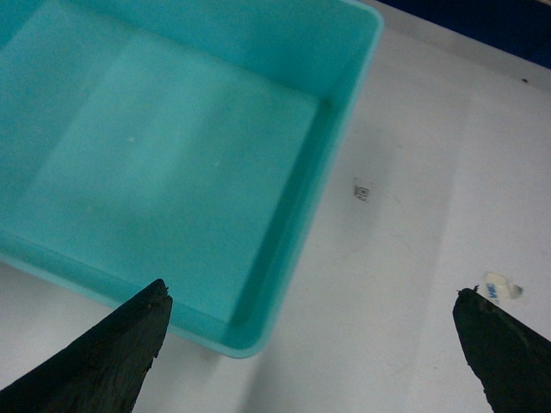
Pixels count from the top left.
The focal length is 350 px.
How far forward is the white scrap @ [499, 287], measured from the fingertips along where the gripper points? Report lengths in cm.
14.9 centimetres more.
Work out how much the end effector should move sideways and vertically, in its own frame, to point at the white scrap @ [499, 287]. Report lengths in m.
Move the gripper 0.175 metres right and 0.132 metres down.
